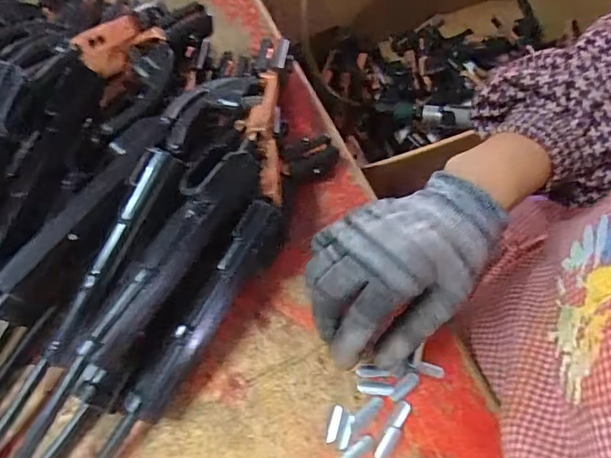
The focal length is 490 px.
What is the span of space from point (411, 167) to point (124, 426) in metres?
0.330

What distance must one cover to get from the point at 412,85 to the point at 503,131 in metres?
0.473

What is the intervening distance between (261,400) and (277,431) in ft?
0.073

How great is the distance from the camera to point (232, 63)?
0.423 metres

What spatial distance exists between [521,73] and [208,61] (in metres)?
0.246

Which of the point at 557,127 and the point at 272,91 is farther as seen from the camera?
the point at 272,91

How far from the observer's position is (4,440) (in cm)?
32.3

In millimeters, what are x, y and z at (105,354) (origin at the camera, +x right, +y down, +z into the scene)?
(-116, 73, 284)

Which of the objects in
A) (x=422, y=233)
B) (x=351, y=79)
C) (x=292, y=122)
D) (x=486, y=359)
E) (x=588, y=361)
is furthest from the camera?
(x=351, y=79)

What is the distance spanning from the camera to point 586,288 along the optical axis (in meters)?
0.252

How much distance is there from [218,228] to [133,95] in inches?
5.75

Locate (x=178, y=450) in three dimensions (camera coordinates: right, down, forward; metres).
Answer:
(-0.082, 0.142, 0.313)

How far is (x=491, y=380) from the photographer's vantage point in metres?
0.324

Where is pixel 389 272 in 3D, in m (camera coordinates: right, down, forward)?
(0.046, 0.024, 0.266)

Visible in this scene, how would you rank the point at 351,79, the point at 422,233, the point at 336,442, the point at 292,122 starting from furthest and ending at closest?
the point at 351,79 → the point at 292,122 → the point at 336,442 → the point at 422,233

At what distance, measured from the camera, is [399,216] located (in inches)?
11.45

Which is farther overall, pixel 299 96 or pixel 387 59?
pixel 387 59

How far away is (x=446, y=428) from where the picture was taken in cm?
31.0

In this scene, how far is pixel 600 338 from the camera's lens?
0.221 m

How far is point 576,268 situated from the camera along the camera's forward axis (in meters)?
0.268

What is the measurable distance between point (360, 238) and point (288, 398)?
0.120 metres

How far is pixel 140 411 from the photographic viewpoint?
0.995 feet

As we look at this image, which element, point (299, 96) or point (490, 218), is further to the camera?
point (299, 96)
